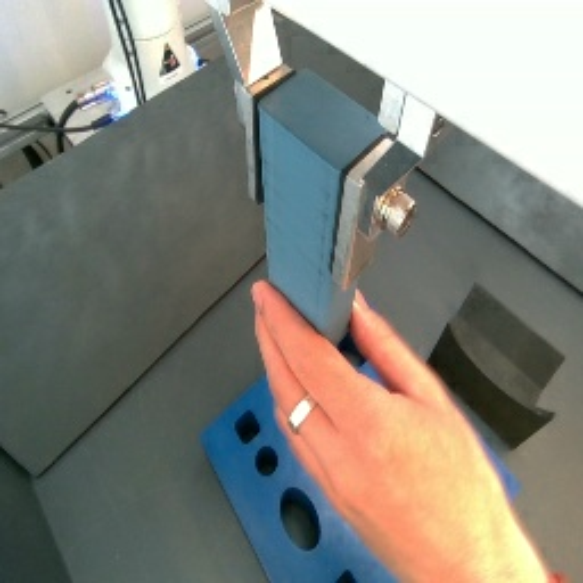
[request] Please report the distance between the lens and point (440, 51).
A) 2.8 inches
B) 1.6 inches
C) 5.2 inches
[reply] A
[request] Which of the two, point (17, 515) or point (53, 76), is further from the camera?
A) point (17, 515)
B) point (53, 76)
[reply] B
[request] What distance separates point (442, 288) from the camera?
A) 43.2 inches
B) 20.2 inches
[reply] B
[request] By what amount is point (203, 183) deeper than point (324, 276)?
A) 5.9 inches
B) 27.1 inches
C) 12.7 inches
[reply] C
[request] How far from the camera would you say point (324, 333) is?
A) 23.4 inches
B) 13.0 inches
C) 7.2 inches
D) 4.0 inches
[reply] C
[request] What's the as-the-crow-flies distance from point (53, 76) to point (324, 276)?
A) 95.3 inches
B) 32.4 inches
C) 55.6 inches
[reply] B
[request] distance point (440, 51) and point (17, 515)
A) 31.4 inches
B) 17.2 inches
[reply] B
